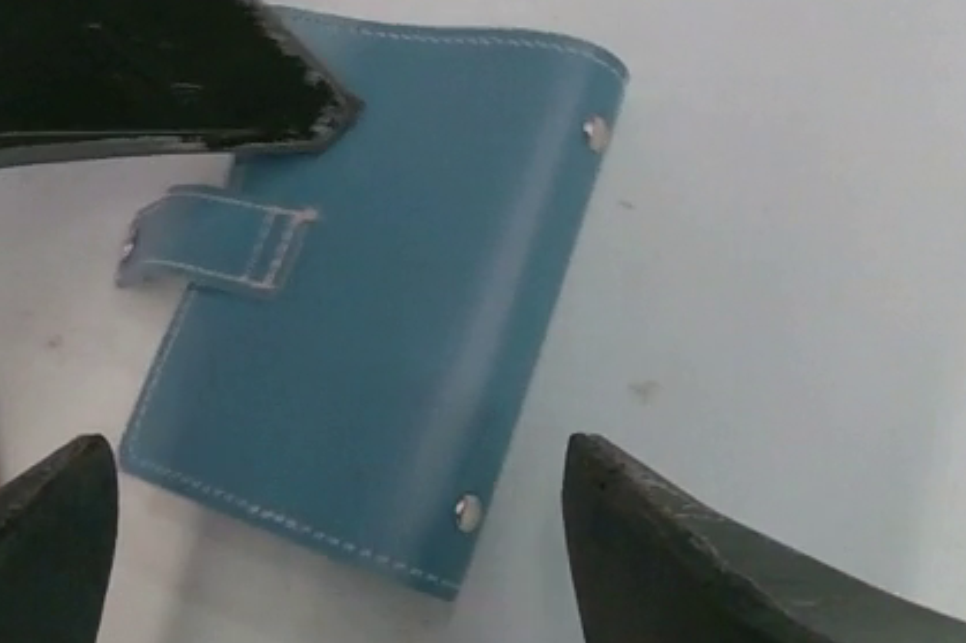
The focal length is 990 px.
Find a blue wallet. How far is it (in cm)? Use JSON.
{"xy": [370, 259], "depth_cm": 19.1}
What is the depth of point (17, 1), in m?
0.166
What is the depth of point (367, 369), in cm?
18.4
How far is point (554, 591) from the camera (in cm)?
18.0
